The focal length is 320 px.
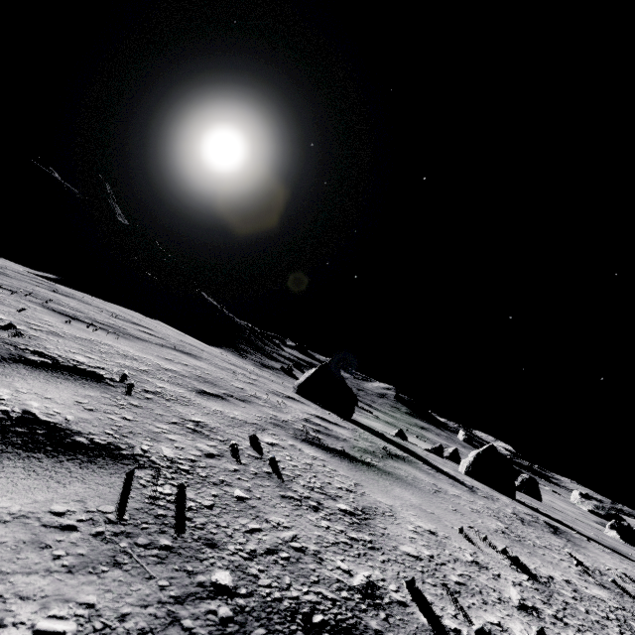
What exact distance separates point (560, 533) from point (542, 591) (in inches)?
124

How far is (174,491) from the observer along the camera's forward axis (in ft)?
3.94

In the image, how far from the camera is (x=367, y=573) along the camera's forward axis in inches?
46.8

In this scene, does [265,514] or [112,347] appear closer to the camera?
[265,514]

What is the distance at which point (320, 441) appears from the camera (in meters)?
3.26

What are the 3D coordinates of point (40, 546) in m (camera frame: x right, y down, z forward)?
(-0.66, 0.54, 0.75)

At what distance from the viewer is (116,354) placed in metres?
3.11

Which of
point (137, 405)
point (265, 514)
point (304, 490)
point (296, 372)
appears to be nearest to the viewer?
point (265, 514)

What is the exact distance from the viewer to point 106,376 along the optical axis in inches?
89.0

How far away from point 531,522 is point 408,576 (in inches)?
146

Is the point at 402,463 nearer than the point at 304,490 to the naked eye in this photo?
No

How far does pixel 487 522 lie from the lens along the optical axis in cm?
284

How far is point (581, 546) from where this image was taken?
12.3ft

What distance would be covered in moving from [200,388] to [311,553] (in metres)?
2.40

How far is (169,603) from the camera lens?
0.74 meters

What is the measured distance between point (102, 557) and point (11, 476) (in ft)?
1.35

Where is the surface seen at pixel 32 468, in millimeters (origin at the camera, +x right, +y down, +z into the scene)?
(-902, 478, 1004)

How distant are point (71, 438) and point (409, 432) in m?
36.4

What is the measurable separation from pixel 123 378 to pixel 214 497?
1547 millimetres

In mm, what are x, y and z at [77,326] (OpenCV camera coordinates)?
(-2941, 116, 3896)

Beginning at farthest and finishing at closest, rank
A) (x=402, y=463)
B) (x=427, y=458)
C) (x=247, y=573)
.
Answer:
(x=427, y=458)
(x=402, y=463)
(x=247, y=573)

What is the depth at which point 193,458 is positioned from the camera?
1541mm

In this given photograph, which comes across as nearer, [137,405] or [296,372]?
[137,405]
